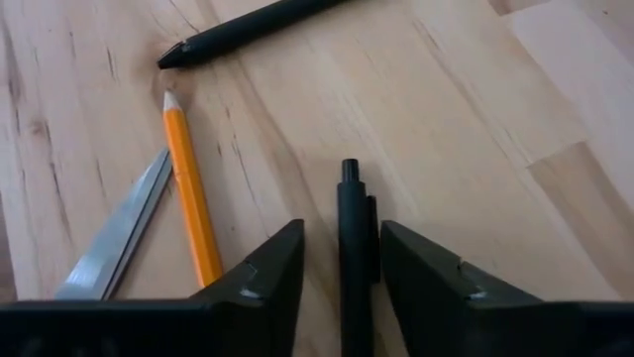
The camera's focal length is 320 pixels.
<question>Were the scissors exchanged with an item placed at the very middle of the picture, in which direction, right or left, would the scissors be carried?</question>
<answer>right</answer>
<question>After the wrist spins the camera 180 degrees about its viewing axis, where does the scissors appear, right or left?</question>
<answer>right</answer>
